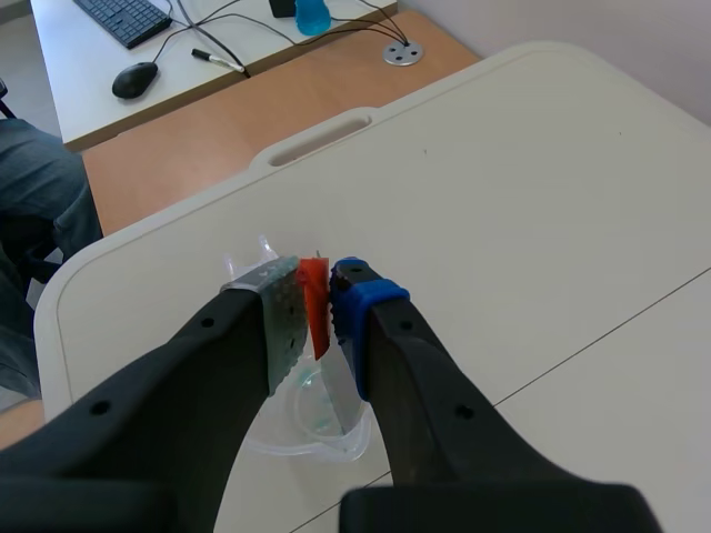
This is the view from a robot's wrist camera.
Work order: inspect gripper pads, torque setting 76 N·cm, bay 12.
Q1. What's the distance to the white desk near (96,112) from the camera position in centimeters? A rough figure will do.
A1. 80cm

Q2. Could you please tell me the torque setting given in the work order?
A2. 76 N·cm

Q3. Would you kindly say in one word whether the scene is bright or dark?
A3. Bright

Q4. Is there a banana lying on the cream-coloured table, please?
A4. No, there is no banana on the table.

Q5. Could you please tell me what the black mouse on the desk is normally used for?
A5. Moving a computer's pointer

